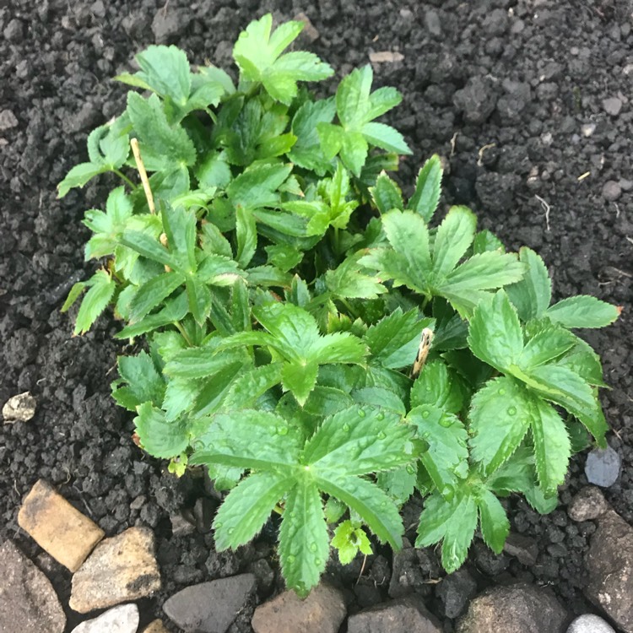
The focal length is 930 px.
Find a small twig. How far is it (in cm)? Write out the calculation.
Position in the image: (143, 175)
Opposite edges: (132, 138), (154, 213)
Apparent size = √((154 - 132)² + (213 - 138)²) = 78 px
Real size ≈ 4.7 cm
Depth = focal length × real size / apparent size = 930 × 4.7 / 78 = 56.0 cm
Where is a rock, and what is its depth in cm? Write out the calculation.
Position in the image: (58, 526)
Opposite edges: (27, 495), (87, 555)
Apparent size = √((87 - 27)² + (555 - 495)²) = 85 px
Real size ≈ 5.6 cm
Depth = focal length × real size / apparent size = 930 × 5.6 / 85 = 61.3 cm
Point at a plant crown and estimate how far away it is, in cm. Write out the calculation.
Position in the image: (325, 315)
Opposite edges: (118, 78), (506, 534)
Apparent size = √((506 - 118)² + (534 - 78)²) = 599 px
Real size ≈ 35.0 cm
Depth = focal length × real size / apparent size = 930 × 35.0 / 599 = 54.3 cm
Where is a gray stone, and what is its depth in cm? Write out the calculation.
Position in the image: (456, 592)
Opposite edges: (446, 616), (465, 570)
Apparent size = √((465 - 446)² + (616 - 570)²) = 50 px
Real size ≈ 3.1 cm
Depth = focal length × real size / apparent size = 930 × 3.1 / 50 = 57.7 cm
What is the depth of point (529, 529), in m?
0.604
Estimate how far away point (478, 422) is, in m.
0.495
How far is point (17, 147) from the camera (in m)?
0.712
